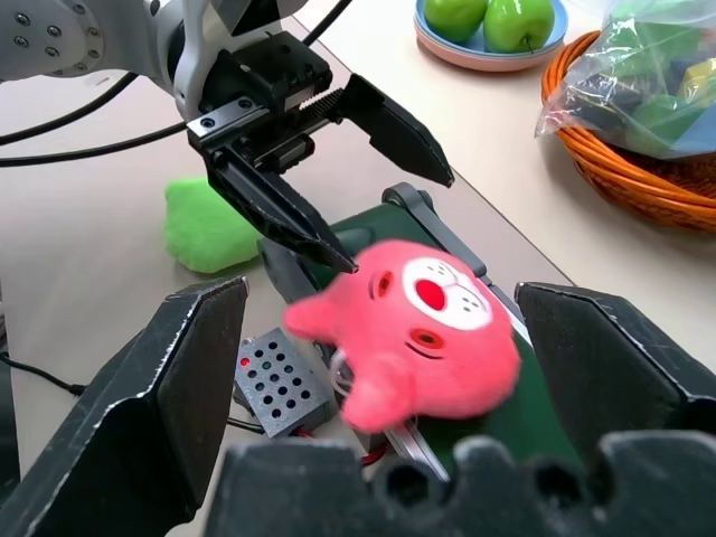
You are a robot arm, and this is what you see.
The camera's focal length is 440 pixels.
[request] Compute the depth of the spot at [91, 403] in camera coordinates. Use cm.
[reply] About 5.7 cm.
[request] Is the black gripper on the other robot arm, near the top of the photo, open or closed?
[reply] Its jaws are open.
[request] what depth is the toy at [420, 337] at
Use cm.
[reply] About 19.8 cm.
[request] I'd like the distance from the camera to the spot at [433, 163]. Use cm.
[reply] About 22.5 cm.
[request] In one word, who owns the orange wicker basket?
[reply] Unknown
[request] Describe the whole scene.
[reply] A robot arm with a black gripper reaches in over a light-coloured table, above a pink plush toy with a face that is over a dark green surface. A bright green soft item and a small grey box with holes are nearby, while green apples in a bowl and an orange wicker basket with a clear plastic bag sit toward the top right. The dark jaws of the camera's own gripper frame the lower part of the view.
